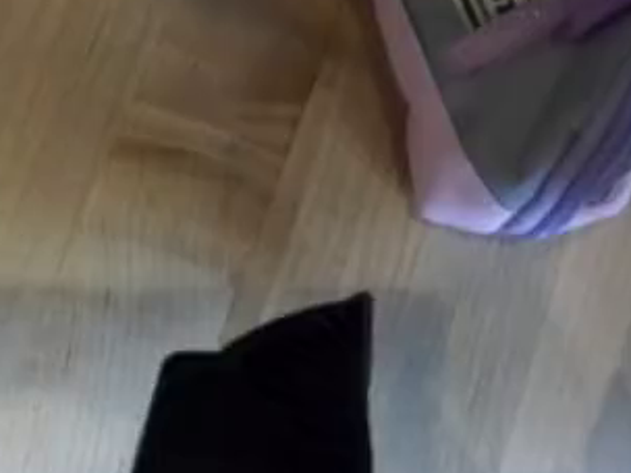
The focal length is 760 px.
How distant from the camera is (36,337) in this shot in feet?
0.677

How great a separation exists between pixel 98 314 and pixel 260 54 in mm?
88

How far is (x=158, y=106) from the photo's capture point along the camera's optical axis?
0.222m

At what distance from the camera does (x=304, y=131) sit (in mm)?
228

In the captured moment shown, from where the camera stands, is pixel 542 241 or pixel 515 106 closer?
pixel 515 106

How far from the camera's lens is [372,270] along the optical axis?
224 millimetres

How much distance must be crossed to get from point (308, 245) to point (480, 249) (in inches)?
2.12

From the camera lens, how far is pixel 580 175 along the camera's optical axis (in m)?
0.184

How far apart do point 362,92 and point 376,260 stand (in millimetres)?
52

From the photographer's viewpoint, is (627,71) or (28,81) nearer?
(627,71)

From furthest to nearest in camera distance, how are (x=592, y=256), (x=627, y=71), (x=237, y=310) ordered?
(x=592, y=256)
(x=237, y=310)
(x=627, y=71)

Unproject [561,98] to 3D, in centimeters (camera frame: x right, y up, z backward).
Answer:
(5.9, 3.3, -18.1)

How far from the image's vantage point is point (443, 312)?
0.740 feet

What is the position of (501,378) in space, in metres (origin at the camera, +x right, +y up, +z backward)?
(0.057, -0.043, -0.225)

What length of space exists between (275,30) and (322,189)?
1.96 inches

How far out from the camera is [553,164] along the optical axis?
7.27 inches

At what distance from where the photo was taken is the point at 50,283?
20.9 cm

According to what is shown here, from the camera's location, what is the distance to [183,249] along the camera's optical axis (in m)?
0.216

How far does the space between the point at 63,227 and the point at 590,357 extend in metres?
0.161

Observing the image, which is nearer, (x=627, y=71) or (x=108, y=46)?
(x=627, y=71)

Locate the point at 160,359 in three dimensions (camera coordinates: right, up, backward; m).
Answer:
(-0.042, -0.034, -0.209)

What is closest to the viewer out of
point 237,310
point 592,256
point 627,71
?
point 627,71

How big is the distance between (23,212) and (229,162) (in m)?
0.057
